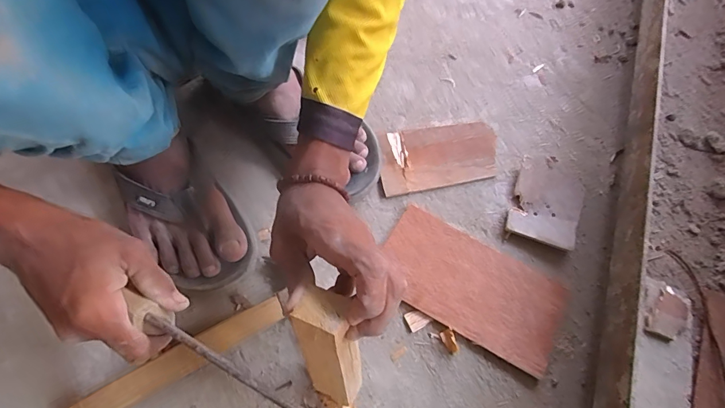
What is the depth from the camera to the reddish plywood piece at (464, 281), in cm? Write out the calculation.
Edge pixels: (386, 238), (555, 334)
Physical span parallel to the image plane ≈ 20.4 cm
Apparent span = √((555 − 386)² + (334 − 238)²) = 194 px
Focal length ≈ 410 px
Depth = focal length × physical span / apparent span = 410 × 20.4 / 194 = 43.1 cm
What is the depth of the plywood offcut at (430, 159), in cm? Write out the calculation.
Edge pixels: (381, 165), (495, 150)
Physical span parallel to the image plane ≈ 14.0 cm
Apparent span = √((495 − 381)² + (165 − 150)²) = 115 px
Depth = focal length × physical span / apparent span = 410 × 14.0 / 115 = 49.9 cm
